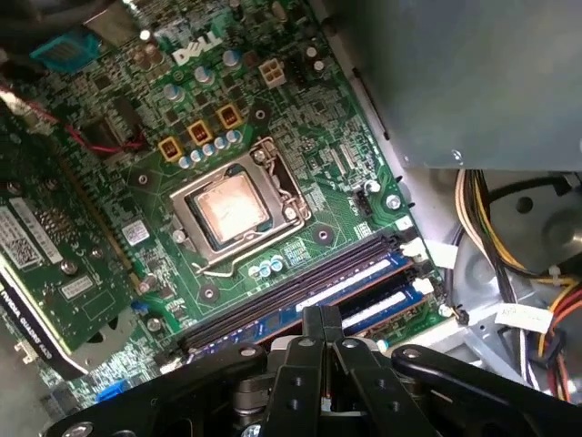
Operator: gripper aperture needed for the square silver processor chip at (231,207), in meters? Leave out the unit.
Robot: 0.032
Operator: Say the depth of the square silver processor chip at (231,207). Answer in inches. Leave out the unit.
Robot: 7.8
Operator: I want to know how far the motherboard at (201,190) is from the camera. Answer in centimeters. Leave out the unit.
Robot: 19.8
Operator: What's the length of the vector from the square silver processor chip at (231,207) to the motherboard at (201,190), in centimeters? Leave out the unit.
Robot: 1.9
